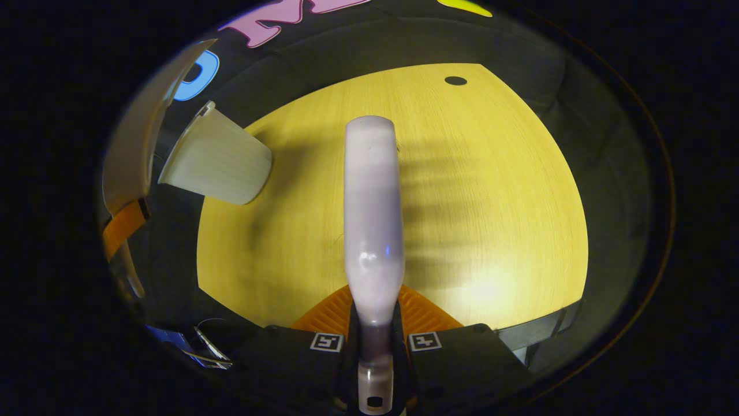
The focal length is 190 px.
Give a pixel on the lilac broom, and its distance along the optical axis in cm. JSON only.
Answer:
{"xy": [372, 214], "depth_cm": 9.2}

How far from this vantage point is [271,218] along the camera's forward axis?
0.266m

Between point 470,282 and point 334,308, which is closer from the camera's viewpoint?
point 334,308

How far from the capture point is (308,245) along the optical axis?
0.775 feet

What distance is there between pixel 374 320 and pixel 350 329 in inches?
0.72

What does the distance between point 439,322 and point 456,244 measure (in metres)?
0.121

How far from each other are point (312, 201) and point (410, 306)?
0.656 feet

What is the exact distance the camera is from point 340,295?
0.373ft

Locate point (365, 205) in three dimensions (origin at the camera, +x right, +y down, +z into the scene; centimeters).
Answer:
(-0.3, -0.4, 9.3)

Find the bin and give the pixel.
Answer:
(222,162)

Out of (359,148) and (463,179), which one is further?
(463,179)

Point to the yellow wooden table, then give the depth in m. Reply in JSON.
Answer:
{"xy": [491, 202], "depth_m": 0.179}

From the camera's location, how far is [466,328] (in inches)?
2.46

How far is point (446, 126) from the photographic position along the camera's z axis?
0.212m

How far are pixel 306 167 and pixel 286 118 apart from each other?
173 millimetres

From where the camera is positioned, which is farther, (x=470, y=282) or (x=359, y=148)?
(x=470, y=282)

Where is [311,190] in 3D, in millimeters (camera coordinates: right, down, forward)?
(-84, -35, 252)

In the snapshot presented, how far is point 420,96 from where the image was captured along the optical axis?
0.762 ft

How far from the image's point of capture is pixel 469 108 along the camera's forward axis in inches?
8.06

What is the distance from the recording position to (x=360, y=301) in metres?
0.093
